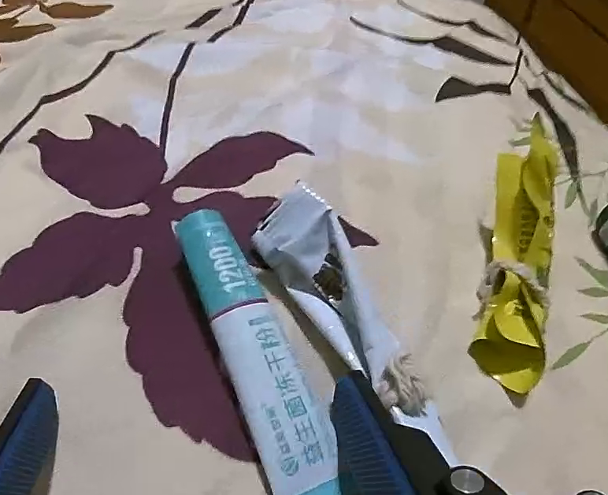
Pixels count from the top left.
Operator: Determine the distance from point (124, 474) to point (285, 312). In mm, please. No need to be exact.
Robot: 63
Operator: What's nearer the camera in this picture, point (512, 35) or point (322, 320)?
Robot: point (322, 320)
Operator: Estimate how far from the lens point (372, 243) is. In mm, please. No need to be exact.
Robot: 160
